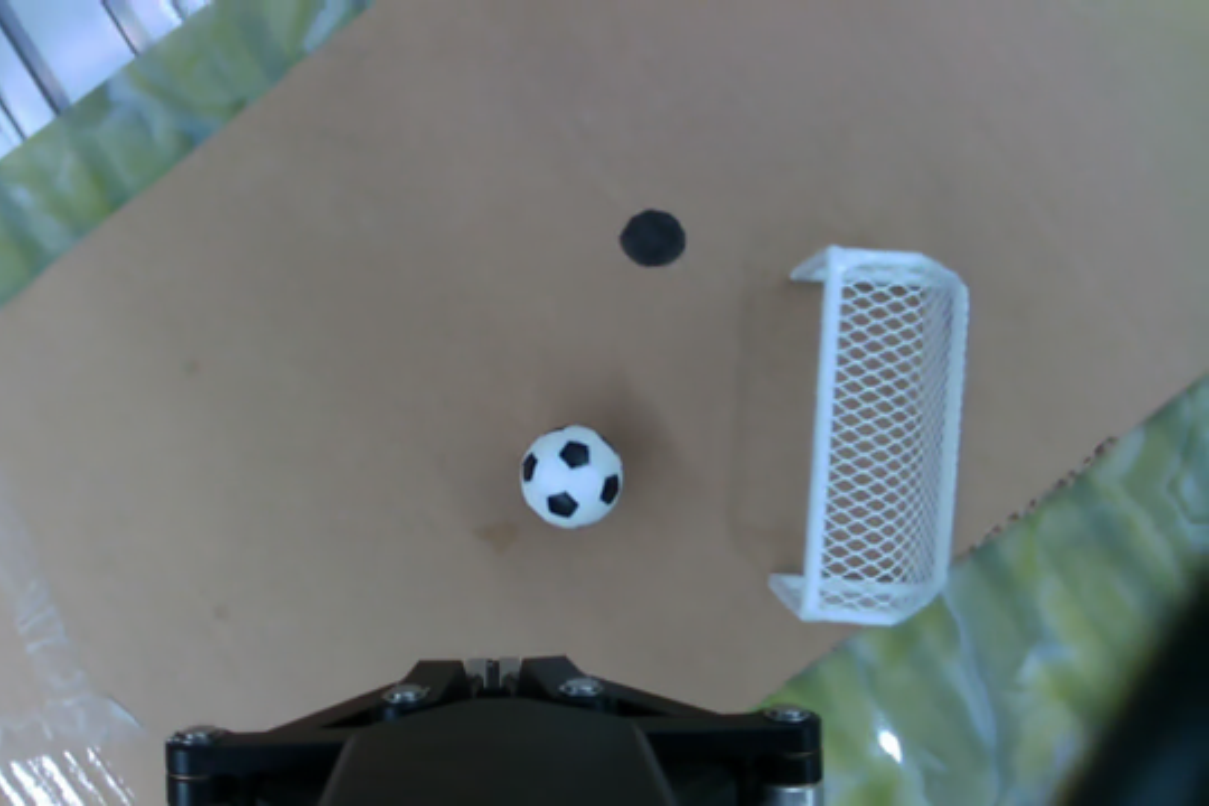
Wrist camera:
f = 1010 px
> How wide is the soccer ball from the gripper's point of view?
1.3 inches wide.
